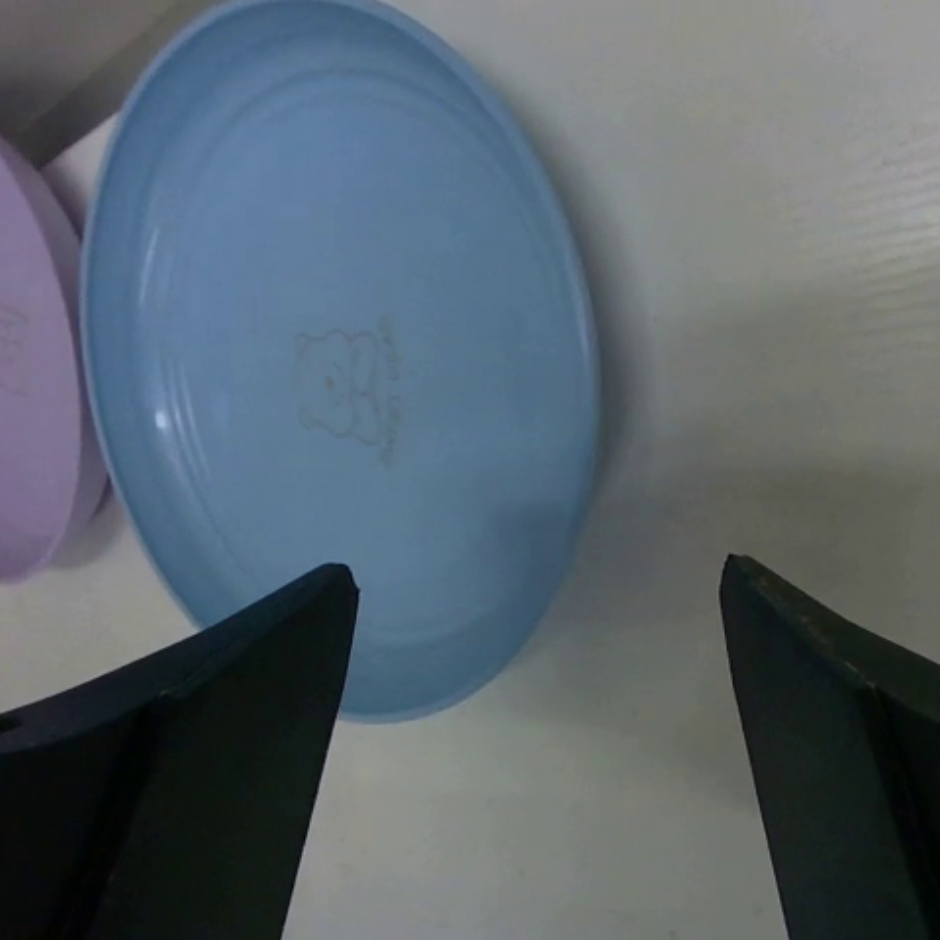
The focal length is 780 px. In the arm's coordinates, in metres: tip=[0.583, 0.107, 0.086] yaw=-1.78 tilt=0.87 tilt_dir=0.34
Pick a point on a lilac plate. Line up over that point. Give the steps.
Lilac plate: pixel (18, 465)
Spot straight below the gripper: (653, 522)
Gap right in the picture ≈ -0.320 m
Gap up in the picture ≈ -0.006 m (as if seen from straight overhead; perspective puts the point's pixel above the landing spot)
Picture right, in the arm's axes = (cos(yaw), sin(yaw)) = (cos(-1.78), sin(-1.78)) = (-0.208, -0.978)
Picture up, in the arm's axes = (-sin(yaw), cos(yaw)) = (0.978, -0.208)
Move = gap right × picture right + gap up × picture up = -0.320 × (-0.208, -0.978) + (-0.006) × (0.978, -0.208) = (0.061, 0.314) m
Target = tip + move = (0.583, 0.107) + (0.061, 0.314) = (0.644, 0.421) m
Length of the move = √(0.061² + 0.314²) = 0.320 m
Lined up before moving (within 0.02 m)? 0.320 ≥ 0.02, so no
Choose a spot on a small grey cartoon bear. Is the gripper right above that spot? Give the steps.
Small grey cartoon bear: pixel (339, 363)
Spot straight below the gripper: (653, 522)
Gap right in the picture ≈ -0.100 m
Gap up in the picture ≈ 0.039 m
Picture right, in the arm's axes = (cos(yaw), sin(yaw)) = (cos(-1.78), sin(-1.78)) = (-0.208, -0.978)
Picture up, in the arm's axes = (-sin(yaw), cos(yaw)) = (0.978, -0.208)
Move = gap right × picture right + gap up × picture up = -0.100 × (-0.208, -0.978) + 0.039 × (0.978, -0.208) = (0.059, 0.090) m
Target = tip + move = (0.583, 0.107) + (0.059, 0.090) = (0.642, 0.197) m
Length of the move = √(0.059² + 0.090²) = 0.108 m
Lined up (within 0.02 m)? 0.108 ≥ 0.02, so no
